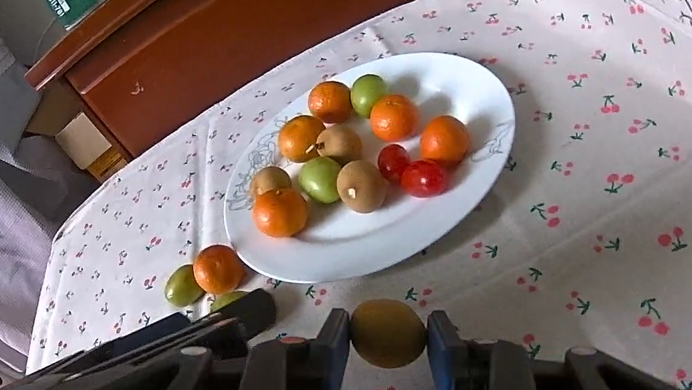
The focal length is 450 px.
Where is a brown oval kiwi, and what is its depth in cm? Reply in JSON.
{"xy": [362, 188], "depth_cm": 25.0}
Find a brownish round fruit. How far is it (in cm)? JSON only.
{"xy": [386, 327], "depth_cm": 13.6}
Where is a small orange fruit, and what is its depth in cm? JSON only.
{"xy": [393, 119], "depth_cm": 27.9}
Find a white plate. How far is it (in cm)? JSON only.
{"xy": [342, 242], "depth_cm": 25.2}
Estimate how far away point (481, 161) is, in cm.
24.6
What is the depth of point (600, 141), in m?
0.237
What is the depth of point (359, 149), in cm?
29.1
